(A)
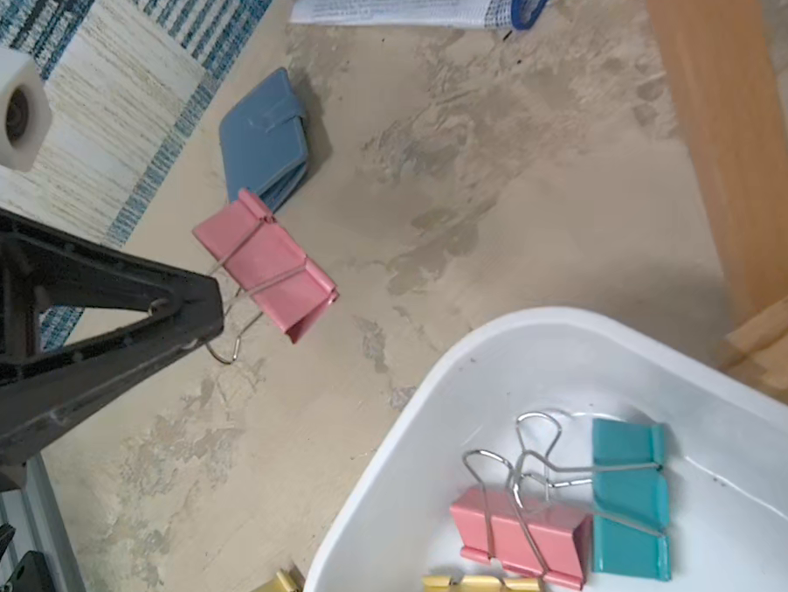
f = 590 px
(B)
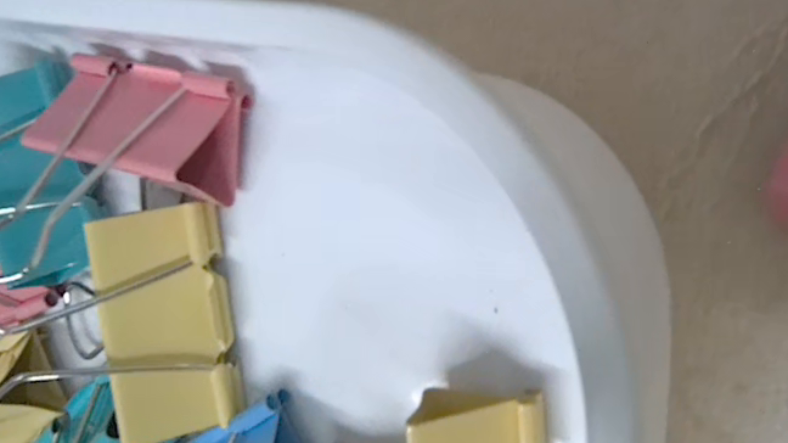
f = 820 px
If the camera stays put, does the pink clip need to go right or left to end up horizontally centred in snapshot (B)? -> right
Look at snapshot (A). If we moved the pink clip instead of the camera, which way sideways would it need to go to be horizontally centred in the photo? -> left
